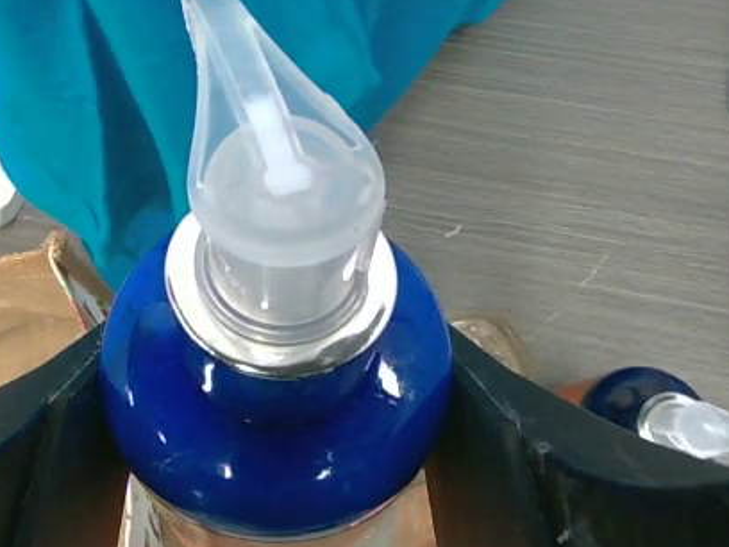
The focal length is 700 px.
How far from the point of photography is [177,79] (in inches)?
6.56

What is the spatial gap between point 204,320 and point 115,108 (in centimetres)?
11.1

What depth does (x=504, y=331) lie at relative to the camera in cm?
44.6

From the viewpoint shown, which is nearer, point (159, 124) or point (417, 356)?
point (417, 356)

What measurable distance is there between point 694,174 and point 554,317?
138 millimetres

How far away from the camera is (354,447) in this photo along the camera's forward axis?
0.098 meters

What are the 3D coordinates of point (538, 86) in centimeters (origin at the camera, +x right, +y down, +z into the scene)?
(12.0, -13.0, 49.9)

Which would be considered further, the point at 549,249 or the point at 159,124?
the point at 549,249

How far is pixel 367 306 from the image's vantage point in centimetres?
9.2

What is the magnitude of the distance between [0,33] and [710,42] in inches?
19.47

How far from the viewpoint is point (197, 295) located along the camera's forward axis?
0.292 ft

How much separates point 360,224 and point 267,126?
0.015 meters

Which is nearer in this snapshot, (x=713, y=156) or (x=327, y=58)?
(x=327, y=58)

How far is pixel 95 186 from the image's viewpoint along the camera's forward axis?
0.672 feet

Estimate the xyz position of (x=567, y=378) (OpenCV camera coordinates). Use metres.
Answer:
(0.123, 0.064, 0.449)

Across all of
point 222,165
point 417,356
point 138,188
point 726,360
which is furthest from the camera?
point 726,360

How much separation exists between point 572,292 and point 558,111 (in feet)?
0.416

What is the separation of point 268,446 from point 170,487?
1.5cm

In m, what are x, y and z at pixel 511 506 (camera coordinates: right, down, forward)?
(0.016, 0.026, 0.081)

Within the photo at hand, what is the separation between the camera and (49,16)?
14.8 cm

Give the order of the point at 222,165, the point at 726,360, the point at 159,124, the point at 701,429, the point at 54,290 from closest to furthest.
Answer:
the point at 222,165 < the point at 159,124 < the point at 701,429 < the point at 54,290 < the point at 726,360

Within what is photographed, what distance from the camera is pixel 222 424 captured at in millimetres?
95

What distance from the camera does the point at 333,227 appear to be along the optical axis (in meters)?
0.075
